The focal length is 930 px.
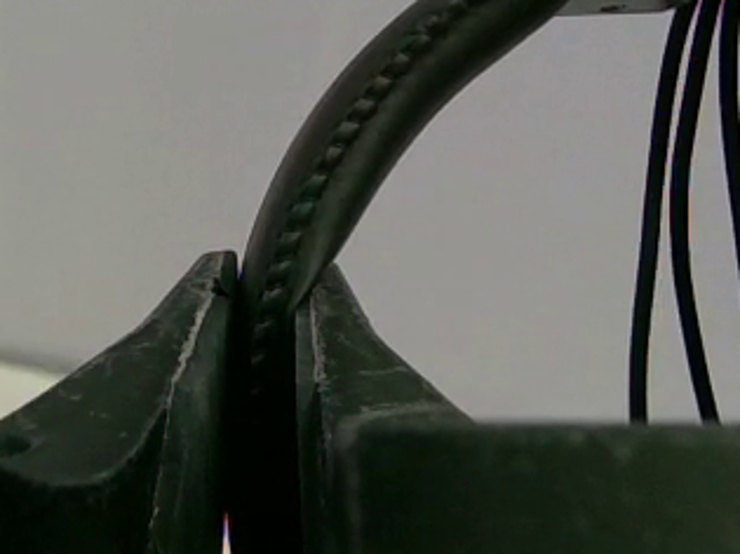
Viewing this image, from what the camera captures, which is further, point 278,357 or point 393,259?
point 393,259

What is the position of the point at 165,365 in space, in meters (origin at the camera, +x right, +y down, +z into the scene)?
(-0.022, 0.009, 0.100)

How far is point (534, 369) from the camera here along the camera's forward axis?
66.4cm

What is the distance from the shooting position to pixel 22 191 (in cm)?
57.4

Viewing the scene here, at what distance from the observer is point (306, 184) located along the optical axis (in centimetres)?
12.5

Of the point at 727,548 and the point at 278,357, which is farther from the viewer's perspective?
the point at 278,357

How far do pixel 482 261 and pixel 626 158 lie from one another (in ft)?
0.370

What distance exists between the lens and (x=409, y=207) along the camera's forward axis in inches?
22.67

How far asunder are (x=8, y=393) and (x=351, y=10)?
37.9 centimetres

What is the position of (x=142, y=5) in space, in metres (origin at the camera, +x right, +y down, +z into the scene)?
(-0.125, -0.148, 0.486)

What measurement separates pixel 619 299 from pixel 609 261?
33 mm

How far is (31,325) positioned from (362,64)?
583 mm

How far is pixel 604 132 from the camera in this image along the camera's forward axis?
53.3 centimetres

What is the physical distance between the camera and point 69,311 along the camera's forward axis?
0.645m

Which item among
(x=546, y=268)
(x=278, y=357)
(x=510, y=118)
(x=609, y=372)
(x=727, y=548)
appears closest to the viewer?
(x=727, y=548)

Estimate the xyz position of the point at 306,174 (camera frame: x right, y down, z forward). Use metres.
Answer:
(-0.009, -0.014, 0.125)

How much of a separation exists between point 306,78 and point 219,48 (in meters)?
0.052

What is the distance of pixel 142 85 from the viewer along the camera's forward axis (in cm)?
52.1

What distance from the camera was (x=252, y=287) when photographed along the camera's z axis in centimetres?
12.4

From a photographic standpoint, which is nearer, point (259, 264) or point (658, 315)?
point (259, 264)

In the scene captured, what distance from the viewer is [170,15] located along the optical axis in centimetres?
49.1

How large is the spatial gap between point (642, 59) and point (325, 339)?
0.438 metres

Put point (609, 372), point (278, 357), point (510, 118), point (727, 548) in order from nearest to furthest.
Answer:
point (727, 548) → point (278, 357) → point (510, 118) → point (609, 372)
